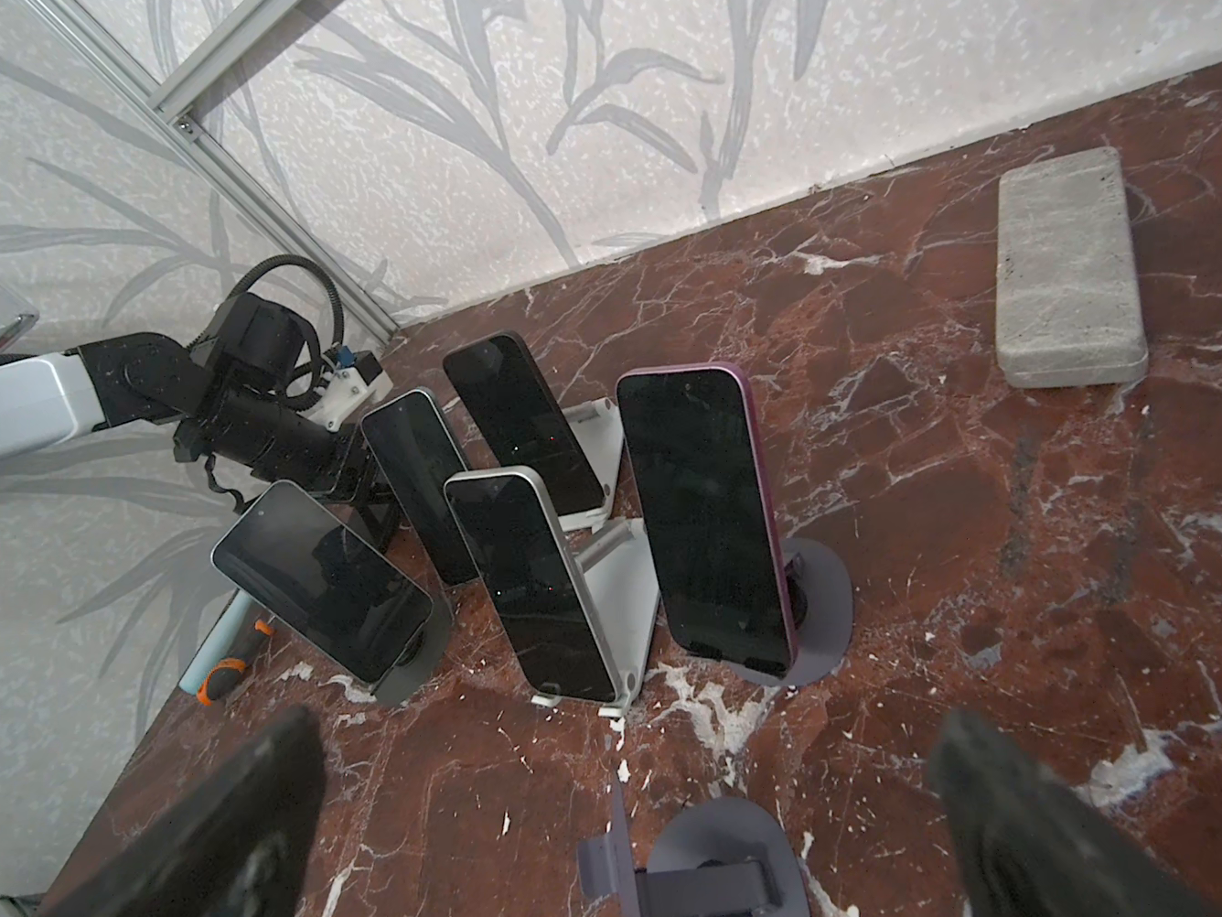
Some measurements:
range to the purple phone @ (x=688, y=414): 286 mm
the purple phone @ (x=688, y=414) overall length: 145 mm
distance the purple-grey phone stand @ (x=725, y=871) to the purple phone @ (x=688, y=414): 190 mm
